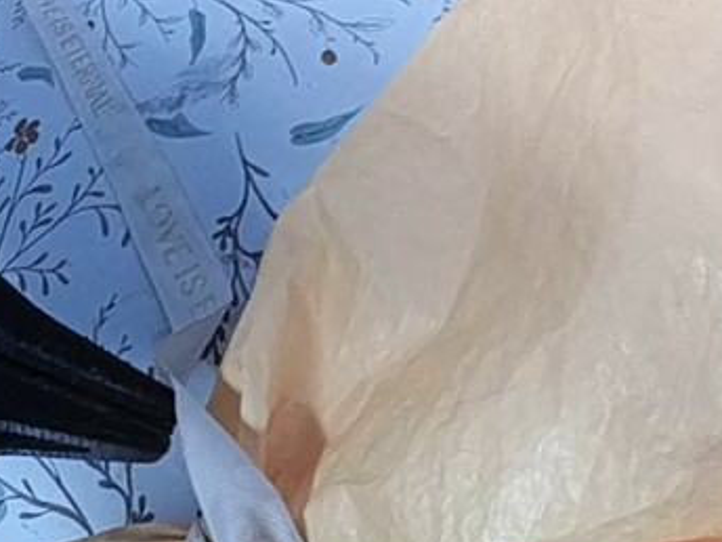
Please compare the spot at pixel (240, 238) and the spot at pixel (49, 43) and say which is nearer to the camera.
The spot at pixel (240, 238).
is the spot at pixel (219, 120) further away than 600 millimeters from cam
No.
How far is the spot at pixel (401, 385) from where the picture was taken?
Around 126 millimeters.
The spot at pixel (240, 238) and the spot at pixel (150, 200): distance?
Around 42 millimeters.
Where along the depth axis is the spot at pixel (437, 150), counting from the camera?
Around 154 millimeters.
How far away does the spot at pixel (150, 200) sit from the point where this was shot?
Around 245 millimeters.
What's the depth to the spot at pixel (555, 379)?
Around 105 millimeters.
